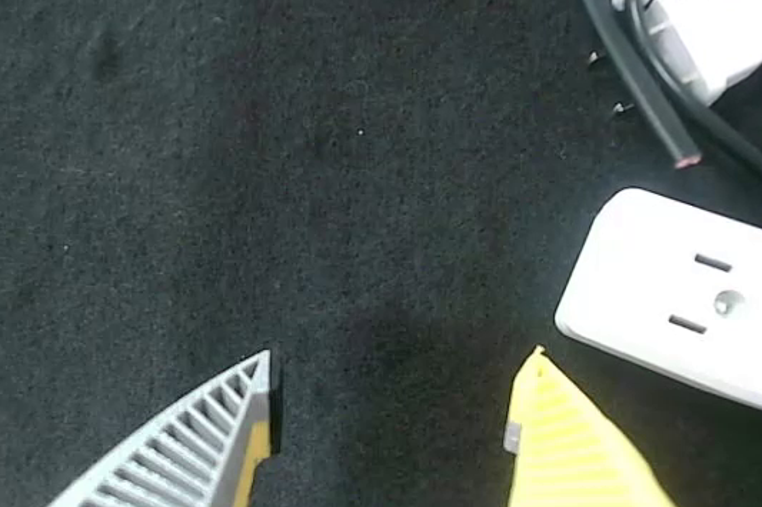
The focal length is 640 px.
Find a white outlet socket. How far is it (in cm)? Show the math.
Position in the image: (684, 303)
Edge pixels: (665, 375), (721, 216)
Span in pixels = sqrt((721 - 665)**2 + (375 - 216)**2) = 169 px
Physical span ~ 3.0 cm
Depth = focal length * physical span / span in pixels = 640 * 3.0 / 169 = 11.4 cm
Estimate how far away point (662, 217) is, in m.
0.12
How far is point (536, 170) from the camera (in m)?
0.14
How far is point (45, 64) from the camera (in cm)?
16.1
